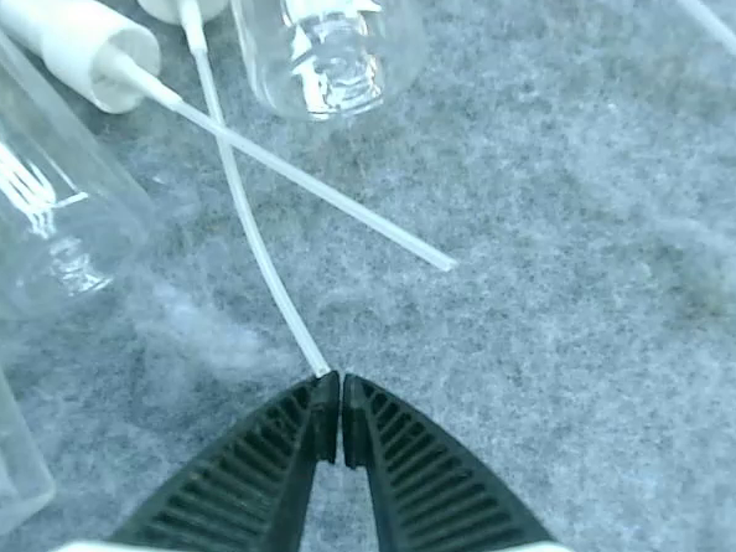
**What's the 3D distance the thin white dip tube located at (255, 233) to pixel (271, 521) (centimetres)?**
8.0 centimetres.

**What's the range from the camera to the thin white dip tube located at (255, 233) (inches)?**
5.8 inches.

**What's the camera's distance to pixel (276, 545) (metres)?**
0.083 metres.

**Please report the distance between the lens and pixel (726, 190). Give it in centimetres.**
14.3 centimetres.

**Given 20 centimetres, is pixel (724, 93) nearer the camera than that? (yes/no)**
Yes.

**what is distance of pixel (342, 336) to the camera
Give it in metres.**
0.141 metres.

